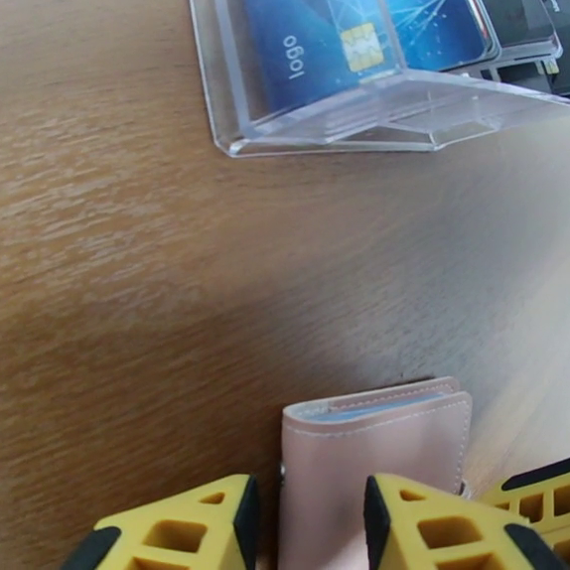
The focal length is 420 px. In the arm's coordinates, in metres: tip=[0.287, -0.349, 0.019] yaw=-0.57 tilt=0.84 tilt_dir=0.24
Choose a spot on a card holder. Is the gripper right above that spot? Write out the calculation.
Card holder: pixel (374, 443)
Spot straight below the gripper: (327, 483)
Error right in the picture ≈ 0.010 m
Error up in the picture ≈ 0.010 m
Picture right, in the arm's axes = (cos(yaw), sin(yaw)) = (cos(-0.57), sin(-0.57)) = (0.842, -0.540)
Picture up, in the arm's axes = (-sin(yaw), cos(yaw)) = (0.540, 0.842)
Move = error right · picture right + error up · picture up = 0.010 · (0.842, -0.540) + 0.010 · (0.540, 0.842) = (0.014, 0.003) m
New position = tip + move = (0.287, -0.349) + (0.014, 0.003) = (0.301, -0.346) m
Length of the move = √(0.014² + 0.003²) = 0.014 m
Lined up (within 0.02 m)? 0.014 < 0.02, so yes
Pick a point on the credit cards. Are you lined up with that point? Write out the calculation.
Credit cards: pixel (356, 36)
Spot straight below the gripper: (327, 483)
Error right in the picture ≈ -0.010 m (measured in the arm's xy plane; from this camera angle, the point appears right of the landing spot)
Error up in the picture ≈ 0.097 m
Picture right, in the arm's axes = (cos(yaw), sin(yaw)) = (cos(-0.57), sin(-0.57)) = (0.842, -0.540)
Picture up, in the arm's axes = (-sin(yaw), cos(yaw)) = (0.540, 0.842)
Move = error right · picture right + error up · picture up = -0.010 · (0.842, -0.540) + 0.097 · (0.540, 0.842) = (0.044, 0.087) m
New position = tip + move = (0.287, -0.349) + (0.044, 0.087) = (0.331, -0.262) m
Length of the move = √(0.044² + 0.087²) = 0.097 m
Lined up (within 0.02 m)? 0.097 ≥ 0.02, so no
